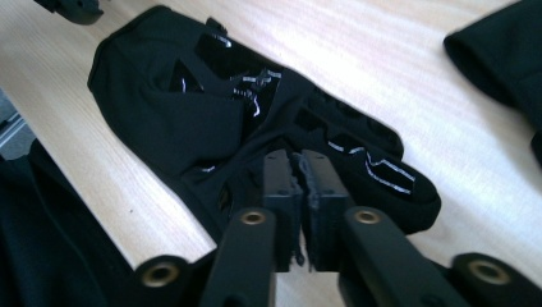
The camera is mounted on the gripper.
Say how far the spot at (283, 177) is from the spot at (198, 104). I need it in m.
Just about 0.093 metres.
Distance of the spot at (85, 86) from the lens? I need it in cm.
Estimated at 20.9 centimetres.
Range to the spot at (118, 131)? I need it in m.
Somewhere near 0.177 metres.
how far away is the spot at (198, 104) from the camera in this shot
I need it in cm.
Around 15.9 centimetres.
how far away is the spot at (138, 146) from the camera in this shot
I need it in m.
It's 0.166 metres away.
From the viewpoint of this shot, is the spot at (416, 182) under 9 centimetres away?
No
